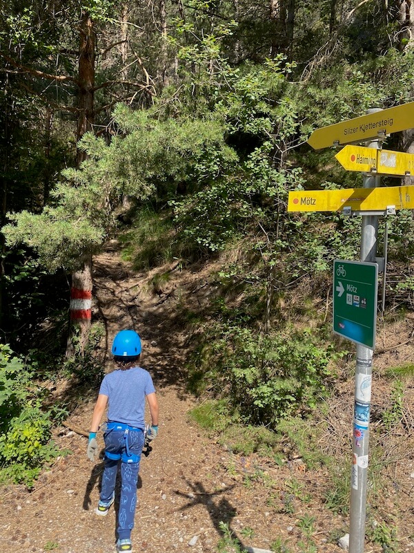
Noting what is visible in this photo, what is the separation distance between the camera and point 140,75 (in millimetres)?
11977

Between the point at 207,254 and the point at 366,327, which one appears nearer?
the point at 366,327

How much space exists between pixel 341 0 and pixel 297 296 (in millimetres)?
6563

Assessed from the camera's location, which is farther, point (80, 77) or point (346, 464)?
point (80, 77)

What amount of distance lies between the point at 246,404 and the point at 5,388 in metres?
3.24

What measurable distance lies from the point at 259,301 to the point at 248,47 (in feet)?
17.3

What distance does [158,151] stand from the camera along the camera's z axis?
5109 mm

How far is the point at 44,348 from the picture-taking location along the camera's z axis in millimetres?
8750

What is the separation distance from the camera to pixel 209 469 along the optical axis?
4.77 metres

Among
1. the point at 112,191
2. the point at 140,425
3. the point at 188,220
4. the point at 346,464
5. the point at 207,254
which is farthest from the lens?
the point at 207,254

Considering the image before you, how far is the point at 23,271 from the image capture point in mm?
8695

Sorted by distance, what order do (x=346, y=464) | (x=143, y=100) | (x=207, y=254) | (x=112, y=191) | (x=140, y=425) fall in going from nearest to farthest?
(x=140, y=425) → (x=346, y=464) → (x=112, y=191) → (x=143, y=100) → (x=207, y=254)

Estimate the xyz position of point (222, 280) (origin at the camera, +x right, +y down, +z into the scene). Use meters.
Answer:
(0.32, 0.08, 8.18)

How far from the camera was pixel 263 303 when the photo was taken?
7.16 m

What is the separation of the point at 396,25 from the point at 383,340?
17.2ft

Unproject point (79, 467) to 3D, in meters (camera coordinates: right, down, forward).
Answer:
(-1.60, 2.38, 4.96)

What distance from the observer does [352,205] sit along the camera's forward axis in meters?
2.31

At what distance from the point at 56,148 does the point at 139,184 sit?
6004mm

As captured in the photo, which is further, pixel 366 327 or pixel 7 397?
pixel 7 397

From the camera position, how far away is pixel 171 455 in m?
5.04

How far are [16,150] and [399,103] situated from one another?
298 inches

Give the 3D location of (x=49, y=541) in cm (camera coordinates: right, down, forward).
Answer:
(-146, 246, 369)

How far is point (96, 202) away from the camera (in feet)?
17.2
